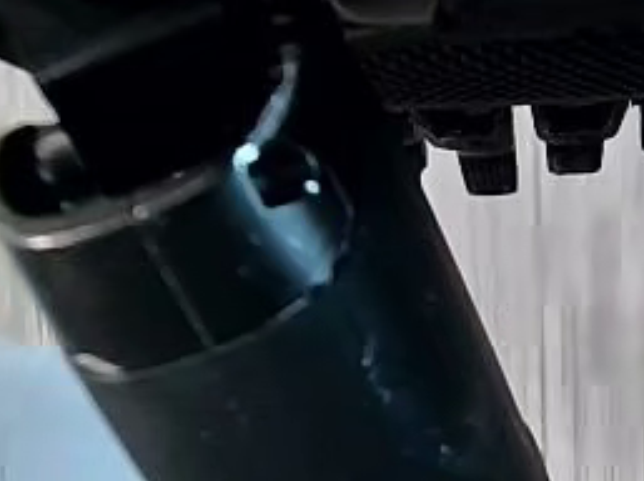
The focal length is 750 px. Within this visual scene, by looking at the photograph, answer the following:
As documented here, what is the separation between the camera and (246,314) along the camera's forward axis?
63mm

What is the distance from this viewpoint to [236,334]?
0.064 meters

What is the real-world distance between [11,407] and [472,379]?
107.5 centimetres

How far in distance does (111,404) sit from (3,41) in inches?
1.13

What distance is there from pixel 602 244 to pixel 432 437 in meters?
0.778

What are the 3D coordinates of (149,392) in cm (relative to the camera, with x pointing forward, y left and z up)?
(6.7, 1.4, -1.3)

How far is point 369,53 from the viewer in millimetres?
75

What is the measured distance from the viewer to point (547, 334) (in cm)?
85.2

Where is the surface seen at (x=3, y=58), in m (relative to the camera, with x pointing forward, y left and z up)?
(0.067, 0.023, 0.013)

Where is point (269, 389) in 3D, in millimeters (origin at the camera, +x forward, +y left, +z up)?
(65, 4, -12)

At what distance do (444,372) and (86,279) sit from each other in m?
0.030

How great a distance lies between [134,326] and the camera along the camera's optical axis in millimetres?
65

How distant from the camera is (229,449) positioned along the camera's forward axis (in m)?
0.067

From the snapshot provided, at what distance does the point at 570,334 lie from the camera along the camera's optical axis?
82.6 centimetres

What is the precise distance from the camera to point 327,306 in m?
0.064

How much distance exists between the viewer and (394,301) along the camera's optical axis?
0.220ft

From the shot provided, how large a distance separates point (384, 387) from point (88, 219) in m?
0.026
